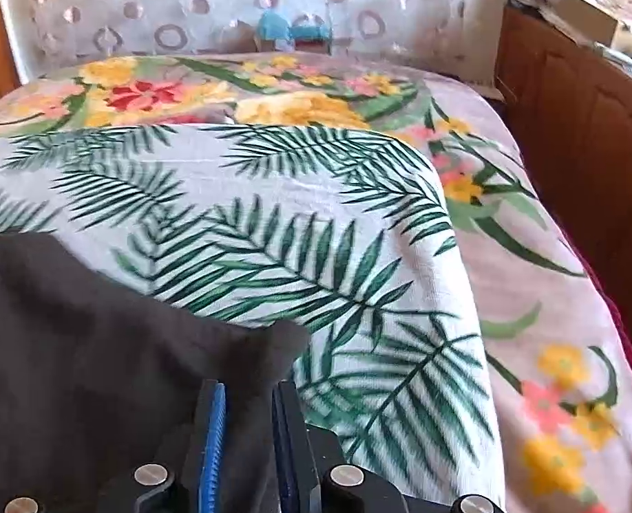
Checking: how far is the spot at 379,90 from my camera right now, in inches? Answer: 42.5 in
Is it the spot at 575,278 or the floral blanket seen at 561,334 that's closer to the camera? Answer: the floral blanket seen at 561,334
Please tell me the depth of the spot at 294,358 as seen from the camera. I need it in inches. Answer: 6.6 in
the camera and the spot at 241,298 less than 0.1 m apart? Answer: no
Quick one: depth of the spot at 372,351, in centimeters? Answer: 17.8 cm
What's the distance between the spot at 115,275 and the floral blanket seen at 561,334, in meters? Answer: 0.528 m
